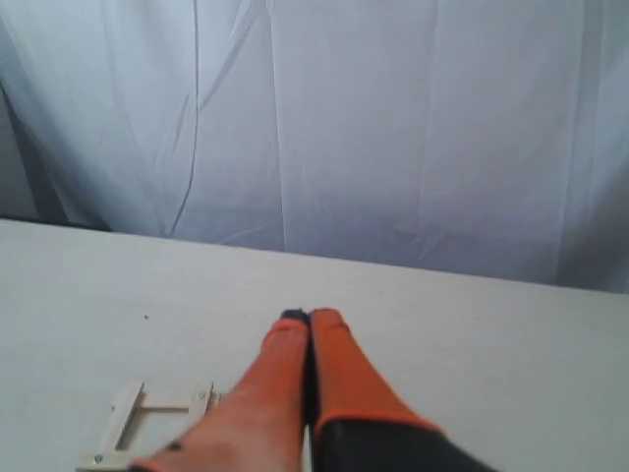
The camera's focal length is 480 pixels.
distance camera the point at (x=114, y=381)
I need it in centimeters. about 54.9 centimeters
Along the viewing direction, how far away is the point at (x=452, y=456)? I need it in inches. about 2.5 inches
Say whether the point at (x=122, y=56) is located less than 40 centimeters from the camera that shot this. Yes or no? no
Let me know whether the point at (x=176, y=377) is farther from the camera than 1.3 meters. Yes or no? no
